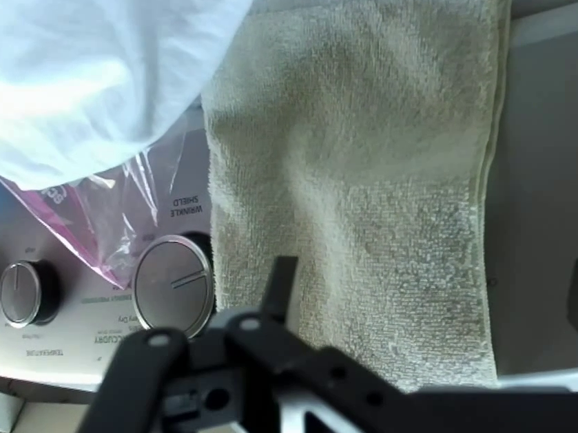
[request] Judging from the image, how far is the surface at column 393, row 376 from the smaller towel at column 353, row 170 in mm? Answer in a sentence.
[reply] The actual distance between the surface at column 393, row 376 and the smaller towel at column 353, row 170 is close to 106 millimetres.
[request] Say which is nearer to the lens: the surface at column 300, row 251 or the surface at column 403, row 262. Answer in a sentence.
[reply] Measured from the camera, the closer of the surface at column 300, row 251 and the surface at column 403, row 262 is the surface at column 403, row 262.
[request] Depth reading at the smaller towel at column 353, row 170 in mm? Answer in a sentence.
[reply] The smaller towel at column 353, row 170 has a depth from the camera of 258 millimetres.
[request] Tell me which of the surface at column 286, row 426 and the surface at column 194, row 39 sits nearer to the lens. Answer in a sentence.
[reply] Of the surface at column 286, row 426 and the surface at column 194, row 39, nearest the camera position is the surface at column 286, row 426.
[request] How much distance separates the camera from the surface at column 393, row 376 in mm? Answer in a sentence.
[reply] The camera is separated from the surface at column 393, row 376 by 248 millimetres.
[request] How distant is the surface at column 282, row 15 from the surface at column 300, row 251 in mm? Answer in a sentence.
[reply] The distance separating the surface at column 300, row 251 and the surface at column 282, row 15 is roughly 124 millimetres.
